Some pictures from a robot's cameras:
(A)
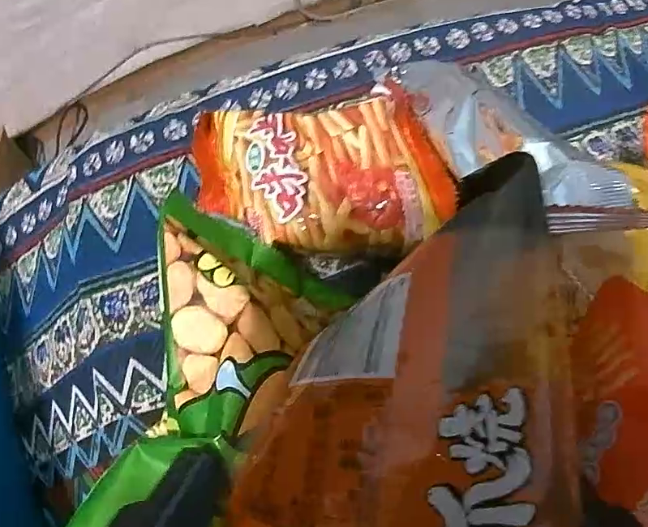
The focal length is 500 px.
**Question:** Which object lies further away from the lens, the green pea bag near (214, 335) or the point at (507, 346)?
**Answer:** green pea bag near (214, 335)

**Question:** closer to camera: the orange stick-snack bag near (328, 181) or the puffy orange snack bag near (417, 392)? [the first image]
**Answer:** puffy orange snack bag

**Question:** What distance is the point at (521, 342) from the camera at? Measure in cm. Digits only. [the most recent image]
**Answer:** 7.6

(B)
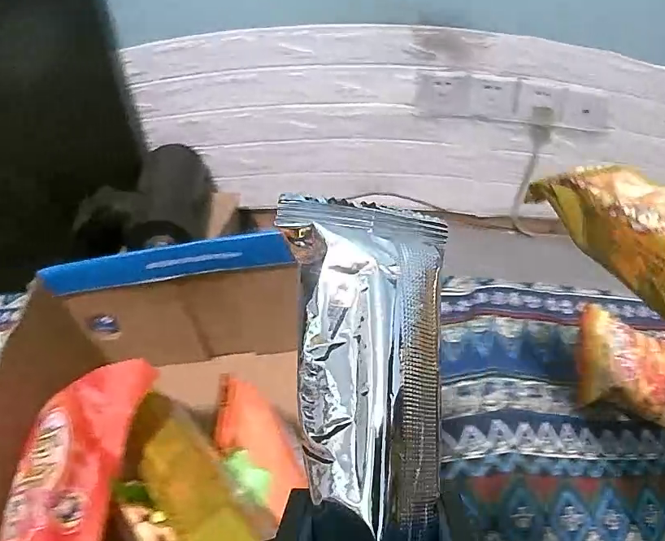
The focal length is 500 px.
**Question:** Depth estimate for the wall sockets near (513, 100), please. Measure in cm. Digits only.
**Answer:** 79.3

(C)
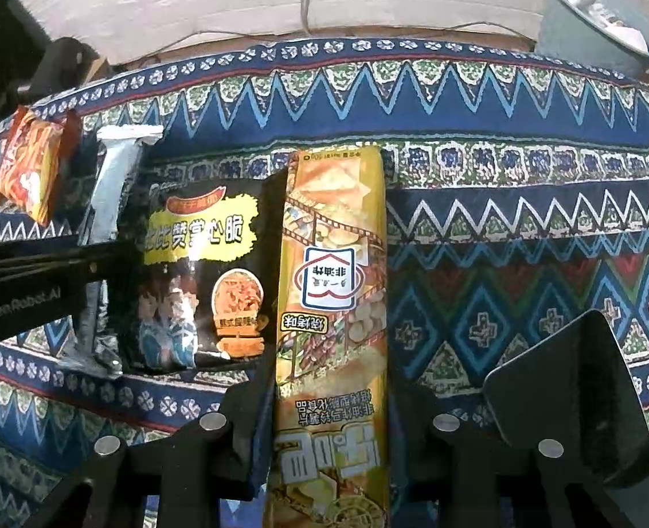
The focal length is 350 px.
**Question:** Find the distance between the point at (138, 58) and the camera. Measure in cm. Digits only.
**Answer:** 76.8

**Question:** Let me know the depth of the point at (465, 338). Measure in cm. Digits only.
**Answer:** 16.1

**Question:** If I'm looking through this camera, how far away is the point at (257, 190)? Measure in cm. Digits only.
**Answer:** 17.6

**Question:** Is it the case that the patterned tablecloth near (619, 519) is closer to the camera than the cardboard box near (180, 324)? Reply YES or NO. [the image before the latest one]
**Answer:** YES

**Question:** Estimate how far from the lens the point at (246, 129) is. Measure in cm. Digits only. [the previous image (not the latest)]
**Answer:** 88.5

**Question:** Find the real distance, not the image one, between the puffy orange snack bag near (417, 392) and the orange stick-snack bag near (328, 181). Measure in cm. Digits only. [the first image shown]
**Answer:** 10.8

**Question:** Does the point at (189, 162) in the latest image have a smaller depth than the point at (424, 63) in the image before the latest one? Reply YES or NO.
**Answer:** YES

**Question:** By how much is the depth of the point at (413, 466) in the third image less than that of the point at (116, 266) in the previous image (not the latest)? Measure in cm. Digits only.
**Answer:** 22.9

